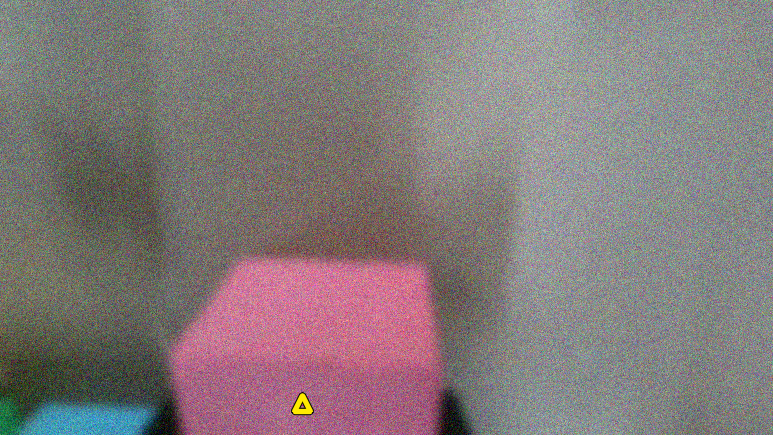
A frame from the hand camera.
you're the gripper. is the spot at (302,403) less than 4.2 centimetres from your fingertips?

Nope.

